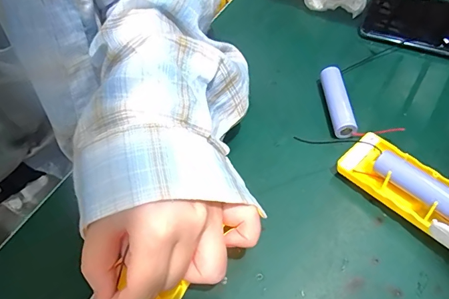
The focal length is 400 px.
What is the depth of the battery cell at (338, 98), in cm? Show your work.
Edges: (328, 66), (347, 138)
True size ≈ 6.3 cm
Size in the image = √((347 - 328)² + (138 - 66)²) = 74 px
Distance = focal length · true size / size in the image = 400 · 6.3 / 74 = 34.1 cm
